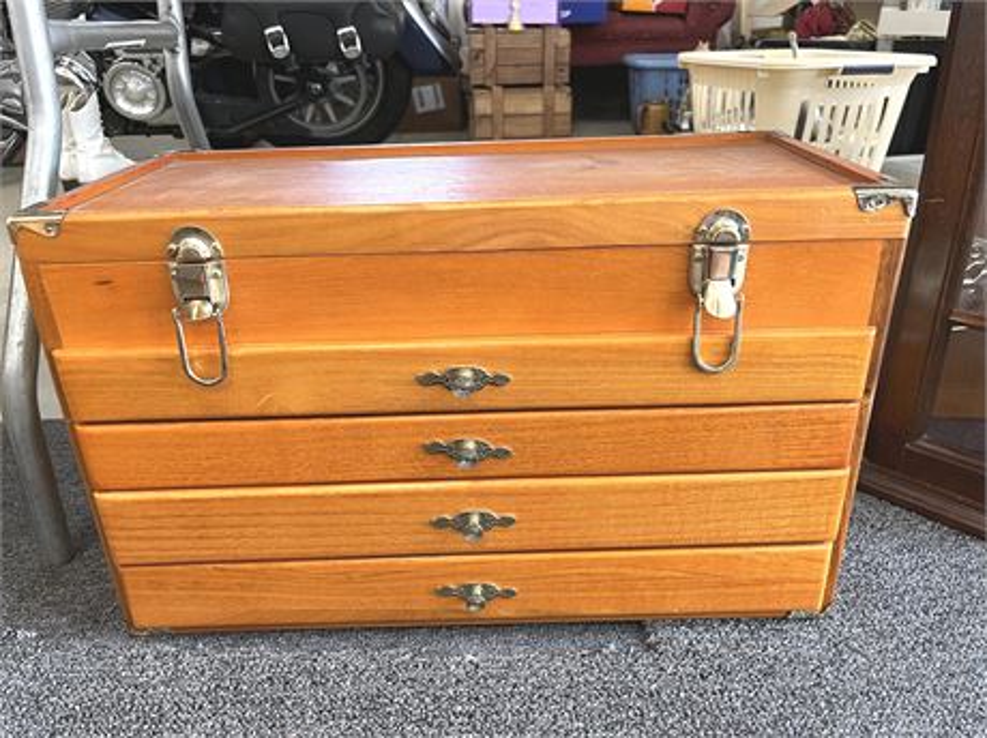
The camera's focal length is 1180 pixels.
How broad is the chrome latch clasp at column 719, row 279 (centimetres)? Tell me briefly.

About 3 centimetres.

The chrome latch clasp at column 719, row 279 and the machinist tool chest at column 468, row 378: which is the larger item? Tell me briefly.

The machinist tool chest is bigger.

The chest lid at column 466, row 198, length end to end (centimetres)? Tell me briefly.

It measures roughly 49 centimetres.

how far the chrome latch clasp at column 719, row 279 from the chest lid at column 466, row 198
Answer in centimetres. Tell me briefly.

About 15 centimetres apart.

